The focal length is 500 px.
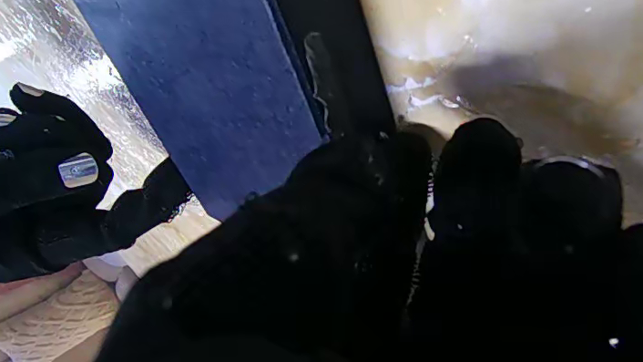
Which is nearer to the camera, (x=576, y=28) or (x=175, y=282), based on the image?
(x=175, y=282)

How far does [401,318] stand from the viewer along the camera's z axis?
101 mm

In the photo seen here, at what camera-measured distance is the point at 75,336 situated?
0.902 metres

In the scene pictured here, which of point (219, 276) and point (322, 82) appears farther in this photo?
point (322, 82)

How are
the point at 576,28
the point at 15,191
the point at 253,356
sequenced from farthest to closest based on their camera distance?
1. the point at 15,191
2. the point at 576,28
3. the point at 253,356

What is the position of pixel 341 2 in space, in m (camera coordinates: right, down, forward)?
(0.005, -0.044, 0.123)

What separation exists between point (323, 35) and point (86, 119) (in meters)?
0.208

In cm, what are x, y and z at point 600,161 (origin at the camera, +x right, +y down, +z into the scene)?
(6.4, -0.4, 10.5)

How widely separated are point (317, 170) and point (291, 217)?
2.0 cm

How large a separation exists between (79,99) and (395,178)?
376mm

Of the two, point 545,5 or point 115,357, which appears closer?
point 115,357

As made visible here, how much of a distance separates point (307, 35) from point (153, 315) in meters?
0.076

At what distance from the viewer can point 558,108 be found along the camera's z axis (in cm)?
10.5

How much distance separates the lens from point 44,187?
251mm

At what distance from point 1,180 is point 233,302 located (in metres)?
0.215

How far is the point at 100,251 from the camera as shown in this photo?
0.280m

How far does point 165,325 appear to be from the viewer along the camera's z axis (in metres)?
0.068

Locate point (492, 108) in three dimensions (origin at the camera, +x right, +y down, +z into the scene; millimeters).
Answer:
(43, -18, 119)

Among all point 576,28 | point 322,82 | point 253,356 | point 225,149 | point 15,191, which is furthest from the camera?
point 15,191

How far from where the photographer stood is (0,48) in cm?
51.8

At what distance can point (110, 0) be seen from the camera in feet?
0.532

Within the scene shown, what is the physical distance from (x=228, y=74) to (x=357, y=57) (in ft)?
0.130

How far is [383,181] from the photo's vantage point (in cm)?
10.0
